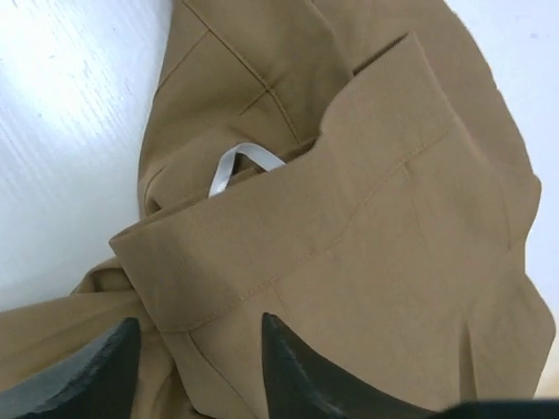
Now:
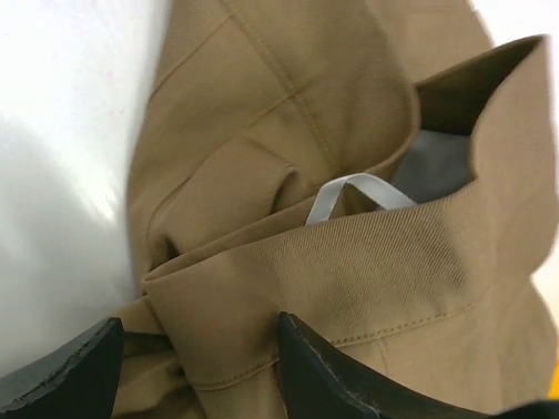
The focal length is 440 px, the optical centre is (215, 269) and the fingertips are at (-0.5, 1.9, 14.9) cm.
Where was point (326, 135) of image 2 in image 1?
[295, 121]
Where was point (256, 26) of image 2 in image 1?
[228, 36]
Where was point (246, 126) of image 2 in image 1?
[234, 117]
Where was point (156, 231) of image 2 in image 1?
[149, 196]
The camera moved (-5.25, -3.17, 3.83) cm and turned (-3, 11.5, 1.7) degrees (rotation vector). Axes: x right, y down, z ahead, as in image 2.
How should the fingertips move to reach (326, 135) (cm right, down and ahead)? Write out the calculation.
In image 1: (295, 121)
Lens distortion: small
Corrected for the turn = (295, 121) rotated by (3, -11.5, -1.7) degrees = (202, 96)
Parallax in x = 202 − 326 = -124 px
Pixels from centre = 202 − 215 = -13 px
Depth = (focal length × move right − pixels from centre × move ahead) / parallax = (440 × (-5.25) − (-13) × 3.83) / (-124) = (-2310 − (-49.79)) / (-124) = -2260.21 / (-124) = 18.2 cm
Right of the camera = (x − centre x) × depth / focal length = (326 − 215) × 18.2 / 440 = 4.6 cm
Down from the camera = (y − centre y) × depth / focal length = (135 − 269) × 18.2 / 440 = -5.5 cm
From the fingertips = (right, down, depth) − fingertips = (4.6, -5.5, 18.2) − (-0.5, 1.9, 14.9) = (5.1, -7.4, 3.3) cm
If I closed now, would that point be between the fingertips? no
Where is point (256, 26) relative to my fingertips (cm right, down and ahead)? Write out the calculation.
In image 1: (228, 36)
Lens distortion: small
Corrected for the turn = (228, 36) rotated by (3, -11.5, -1.7) degrees = (130, 3)
Parallax in x = 130 − 256 = -126 px
Pixels from centre = 130 − 215 = -85 px
Depth = (focal length × move right − pixels from centre × move ahead) / parallax = (440 × (-5.25) − (-85) × 3.83) / (-126) = (-2310 − (-325.55)) / (-126) = -1984.45 / (-126) = 15.7 cm
Right of the camera = (x − centre x) × depth / focal length = (256 − 215) × 15.7 / 440 = 1.5 cm
Down from the camera = (y − centre y) × depth / focal length = (26 − 269) × 15.7 / 440 = -8.7 cm
From the fingertips = (right, down, depth) − fingertips = (1.5, -8.7, 15.7) − (-0.5, 1.9, 14.9) = (2.0, -10.6, 0.8) cm
If I closed now, would that point be between the fingertips? no
